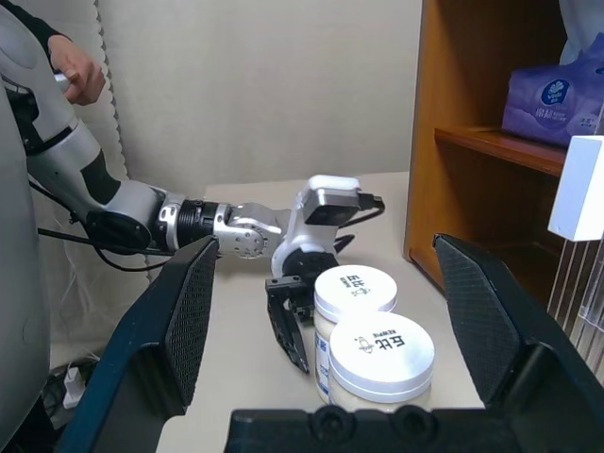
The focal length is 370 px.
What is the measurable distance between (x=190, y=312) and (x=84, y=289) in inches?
44.83

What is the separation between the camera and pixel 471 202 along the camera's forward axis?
0.408m

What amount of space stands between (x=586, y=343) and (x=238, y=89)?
857mm

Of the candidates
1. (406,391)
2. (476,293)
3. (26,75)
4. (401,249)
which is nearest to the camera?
(476,293)

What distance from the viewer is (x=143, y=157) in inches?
37.76

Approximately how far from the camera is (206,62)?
881 millimetres

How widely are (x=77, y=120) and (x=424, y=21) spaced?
34.2cm

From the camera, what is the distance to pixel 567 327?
0.751 feet

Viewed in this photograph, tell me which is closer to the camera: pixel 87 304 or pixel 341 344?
pixel 341 344

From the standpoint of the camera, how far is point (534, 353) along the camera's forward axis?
66 millimetres

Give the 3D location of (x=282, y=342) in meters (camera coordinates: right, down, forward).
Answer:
(-0.011, 0.091, 0.290)

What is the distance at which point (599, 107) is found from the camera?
247 mm

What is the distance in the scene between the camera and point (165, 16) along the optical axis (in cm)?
84.4

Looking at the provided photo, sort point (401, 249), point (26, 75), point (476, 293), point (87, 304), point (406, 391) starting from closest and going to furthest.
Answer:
point (476, 293) → point (406, 391) → point (26, 75) → point (401, 249) → point (87, 304)

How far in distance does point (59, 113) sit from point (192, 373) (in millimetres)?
338

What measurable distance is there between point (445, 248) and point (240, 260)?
15.33 inches

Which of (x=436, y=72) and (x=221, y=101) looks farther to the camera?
(x=221, y=101)

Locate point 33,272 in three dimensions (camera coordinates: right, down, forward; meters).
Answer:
(-0.224, 0.040, 0.312)

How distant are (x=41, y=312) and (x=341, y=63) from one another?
80.8 cm

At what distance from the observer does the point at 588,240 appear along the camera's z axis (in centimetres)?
19.8

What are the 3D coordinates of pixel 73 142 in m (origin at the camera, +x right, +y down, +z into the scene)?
(-0.209, -0.077, 0.344)

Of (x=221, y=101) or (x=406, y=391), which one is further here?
(x=221, y=101)

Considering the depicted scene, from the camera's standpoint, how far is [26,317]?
0.988 ft
